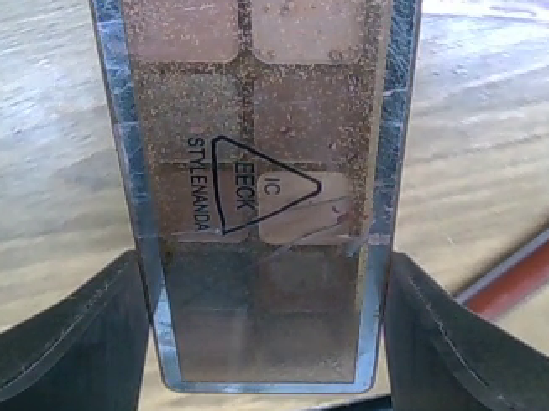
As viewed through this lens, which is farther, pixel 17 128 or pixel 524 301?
pixel 524 301

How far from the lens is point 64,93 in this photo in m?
0.180

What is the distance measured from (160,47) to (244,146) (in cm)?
2.3

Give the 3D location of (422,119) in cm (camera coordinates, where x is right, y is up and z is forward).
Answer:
(4.4, 2.5, 19.3)

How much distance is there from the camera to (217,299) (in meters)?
0.139

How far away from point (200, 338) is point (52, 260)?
7.9 cm

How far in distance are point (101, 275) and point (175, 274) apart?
0.049 ft

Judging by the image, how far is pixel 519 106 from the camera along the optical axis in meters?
0.193

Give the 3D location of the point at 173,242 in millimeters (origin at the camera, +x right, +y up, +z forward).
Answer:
(-20, -7, 130)

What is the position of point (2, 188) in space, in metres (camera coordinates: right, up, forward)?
(-0.078, 0.005, 0.192)

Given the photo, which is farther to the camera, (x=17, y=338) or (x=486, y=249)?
(x=486, y=249)

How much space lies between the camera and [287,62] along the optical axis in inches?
4.11

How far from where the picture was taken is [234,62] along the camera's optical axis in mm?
105

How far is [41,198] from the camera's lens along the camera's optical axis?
7.65 inches

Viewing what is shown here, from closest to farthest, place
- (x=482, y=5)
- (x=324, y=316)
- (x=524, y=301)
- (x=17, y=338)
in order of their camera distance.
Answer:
(x=17, y=338), (x=324, y=316), (x=482, y=5), (x=524, y=301)

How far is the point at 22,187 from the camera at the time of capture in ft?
0.630

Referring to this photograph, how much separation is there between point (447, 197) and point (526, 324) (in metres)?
0.065

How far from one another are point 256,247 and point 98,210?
0.275ft

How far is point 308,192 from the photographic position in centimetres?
12.1

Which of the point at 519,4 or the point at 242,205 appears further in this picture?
the point at 519,4

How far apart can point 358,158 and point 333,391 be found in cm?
6.7

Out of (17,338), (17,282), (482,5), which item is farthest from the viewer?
(17,282)

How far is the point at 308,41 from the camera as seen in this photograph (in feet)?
0.334
